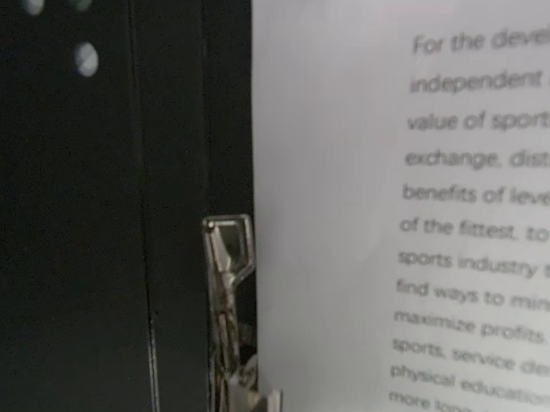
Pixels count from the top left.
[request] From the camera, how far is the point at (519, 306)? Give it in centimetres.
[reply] The camera is 9.0 cm from the point at (519, 306).
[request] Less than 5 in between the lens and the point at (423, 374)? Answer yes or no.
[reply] yes
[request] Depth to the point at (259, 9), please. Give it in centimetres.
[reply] Approximately 9.1 cm.
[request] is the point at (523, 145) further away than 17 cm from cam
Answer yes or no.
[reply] no
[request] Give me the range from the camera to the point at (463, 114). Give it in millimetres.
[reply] I'd say 86 mm.
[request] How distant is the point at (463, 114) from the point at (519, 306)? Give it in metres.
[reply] Straight line: 0.044 m.
